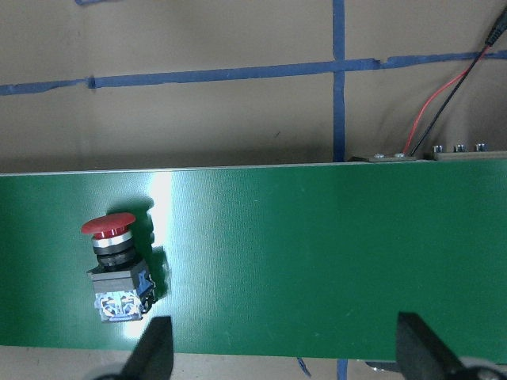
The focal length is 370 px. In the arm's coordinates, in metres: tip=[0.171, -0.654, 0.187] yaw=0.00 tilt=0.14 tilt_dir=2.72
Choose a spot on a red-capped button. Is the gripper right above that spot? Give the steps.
Red-capped button: at (113, 225)
Where the gripper would land: (291, 256)
Error right in the picture ≈ -0.131 m
Error up in the picture ≈ 0.028 m
Picture right, in the arm's axes = (cos(yaw), sin(yaw)) = (cos(0.00), sin(0.00)) = (1.000, 0.000)
Picture up, in the arm's axes = (-sin(yaw), cos(yaw)) = (0.000, 1.000)
Move = error right * picture right + error up * picture up = -0.131 * (1.000, 0.000) + 0.028 * (0.000, 1.000) = (-0.131, 0.028) m
Goal = tip + move = (0.171, -0.654) + (-0.131, 0.028) = (0.040, -0.626) m
Length of the move = sqrt((-0.131)^2 + 0.028^2) = 0.134 m
Lined up (within 0.02 m)? 0.134 >= 0.02, so no
